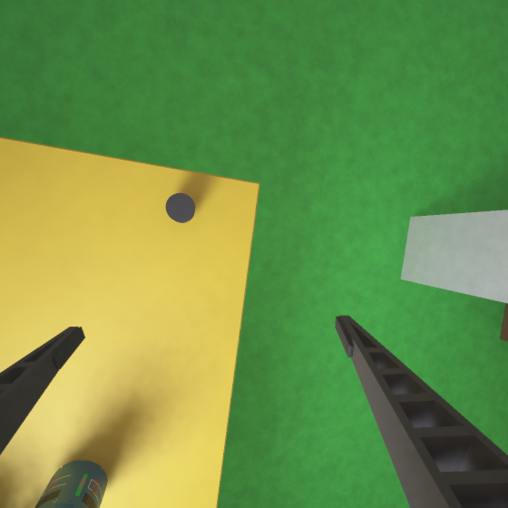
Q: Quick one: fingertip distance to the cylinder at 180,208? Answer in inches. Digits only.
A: 9.1
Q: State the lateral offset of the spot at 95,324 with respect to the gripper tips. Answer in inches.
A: left 6.9
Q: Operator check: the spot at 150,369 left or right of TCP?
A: left
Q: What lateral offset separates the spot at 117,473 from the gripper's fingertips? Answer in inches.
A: left 6.2
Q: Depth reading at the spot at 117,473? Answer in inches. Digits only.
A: 14.5
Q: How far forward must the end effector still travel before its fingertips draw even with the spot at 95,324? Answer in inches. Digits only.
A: 7.7
